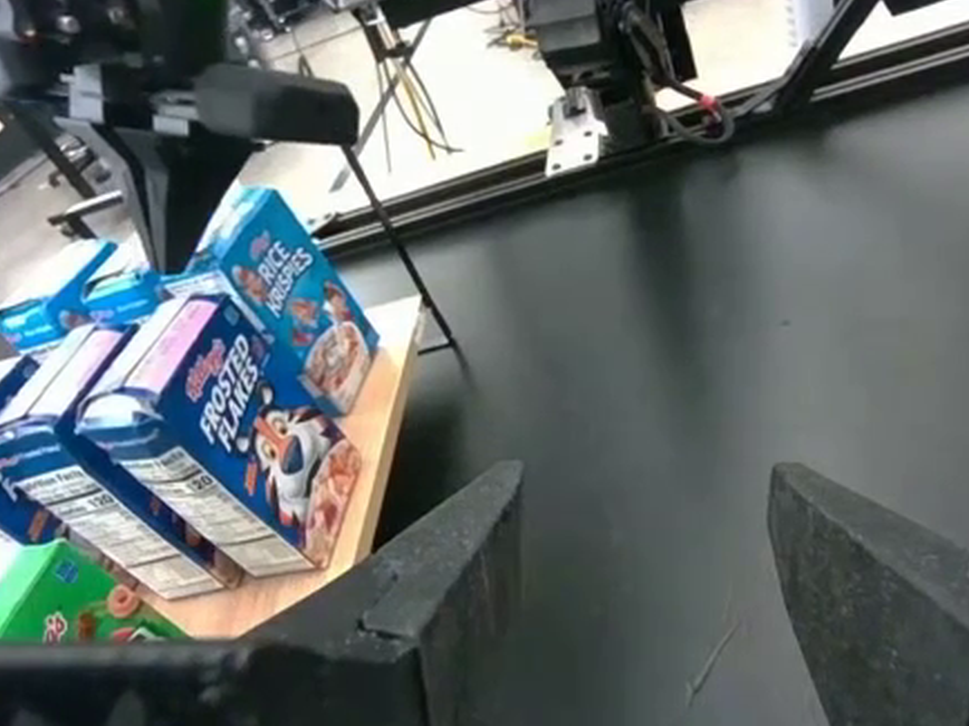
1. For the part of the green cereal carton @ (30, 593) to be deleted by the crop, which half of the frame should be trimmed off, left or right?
left
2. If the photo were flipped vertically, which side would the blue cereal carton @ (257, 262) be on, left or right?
left
